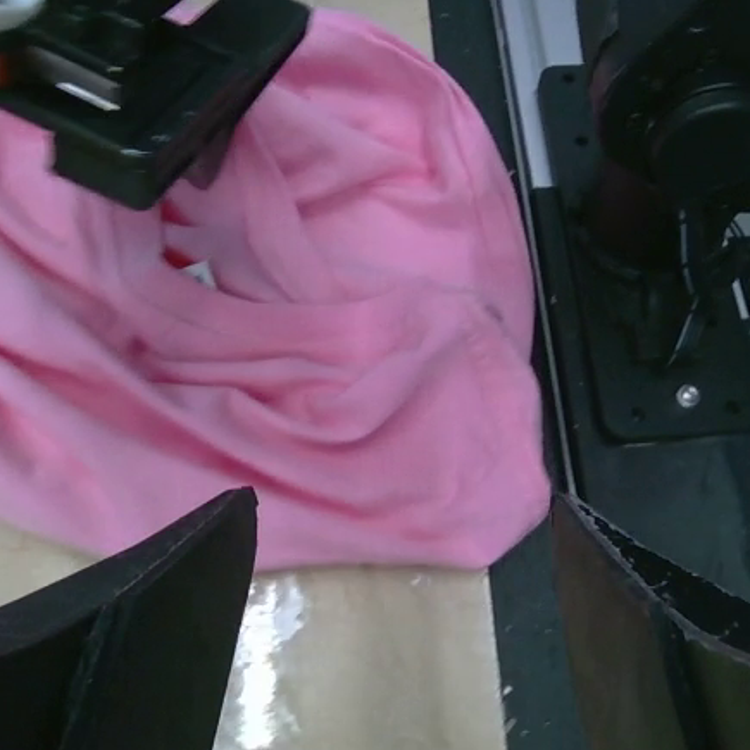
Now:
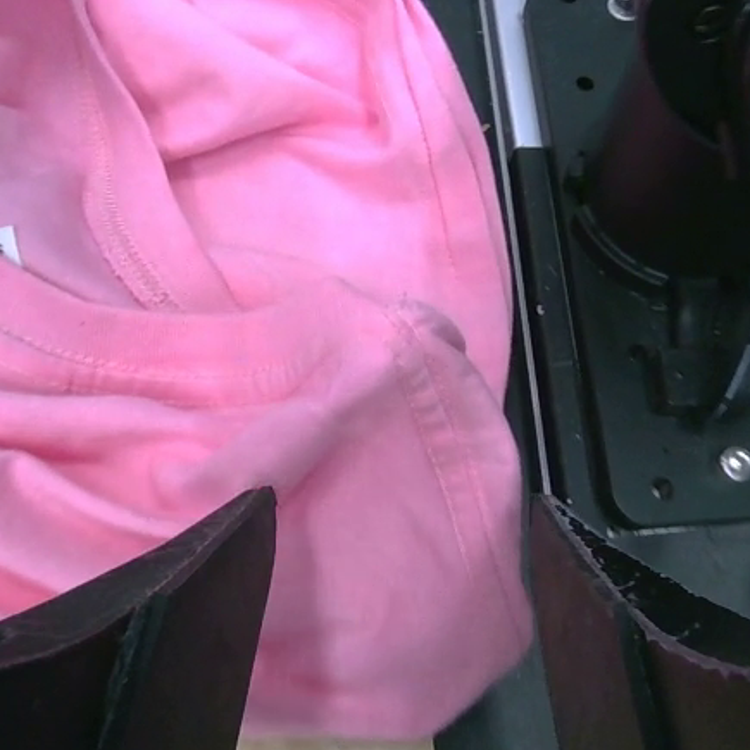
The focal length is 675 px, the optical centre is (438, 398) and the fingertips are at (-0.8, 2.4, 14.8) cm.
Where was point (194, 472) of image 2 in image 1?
[336, 401]
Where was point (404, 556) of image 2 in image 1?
[466, 452]
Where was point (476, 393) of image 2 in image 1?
[512, 349]
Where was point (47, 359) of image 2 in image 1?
[237, 341]
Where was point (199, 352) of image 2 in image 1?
[330, 329]
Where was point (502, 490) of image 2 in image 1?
[529, 409]
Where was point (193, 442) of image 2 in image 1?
[334, 383]
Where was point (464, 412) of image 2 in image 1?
[504, 360]
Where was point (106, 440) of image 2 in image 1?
[283, 382]
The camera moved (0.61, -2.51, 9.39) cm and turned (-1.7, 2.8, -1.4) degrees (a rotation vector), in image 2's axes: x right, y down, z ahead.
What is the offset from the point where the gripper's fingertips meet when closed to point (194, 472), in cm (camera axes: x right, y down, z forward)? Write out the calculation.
In image 1: (336, 401)
Lens distortion: small
Without the rotation = (336, 401) rotated by (1.7, -2.8, 1.4) degrees = (302, 378)
Disparity in x = 302 - 194 = 108 px
Pixels from centre = 302 - 438 = -136 px
Depth = (focal length * move right - pixels from centre * move ahead) / disparity = (675 * 0.61 - (-136) * 9.39) / 108 = (411.75 - (-1277.04)) / 108 = 1688.79 / 108 = 15.6 cm
Right of the camera = (x - centre x) * depth / focal length = (194 - 438) * 15.6 / 675 = -5.6 cm
Down from the camera = (y - centre y) * depth / focal length = (472 - 398) * 15.6 / 675 = 1.7 cm
From the fingertips = (right, down, depth) - fingertips = (-5.6, 1.7, 15.6) - (-0.8, 2.4, 14.8) = (-4.8, -0.7, 0.8) cm
Between the fingers? maybe
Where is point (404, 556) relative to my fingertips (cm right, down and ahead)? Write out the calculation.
In image 1: (466, 452)
Lens distortion: small
Without the rotation = (466, 452) rotated by (1.7, -2.8, 1.4) degrees = (432, 432)
Disparity in y = 432 - 556 = -124 px
Pixels from centre = 432 - 398 = 34 px
Depth = (focal length * move down - pixels from centre * move ahead) / disparity = (675 * (-2.51) - 34 * 9.39) / (-124) = (-1694.25 - 319.26) / (-124) = -2013.51 / (-124) = 16.2 cm
Right of the camera = (x - centre x) * depth / focal length = (404 - 438) * 16.2 / 675 = -0.8 cm
Down from the camera = (y - centre y) * depth / focal length = (556 - 398) * 16.2 / 675 = 3.8 cm
From the fingertips = (right, down, depth) - fingertips = (-0.8, 3.8, 16.2) - (-0.8, 2.4, 14.8) = (0.0, 1.4, 1.4) cm
Between the fingers? no
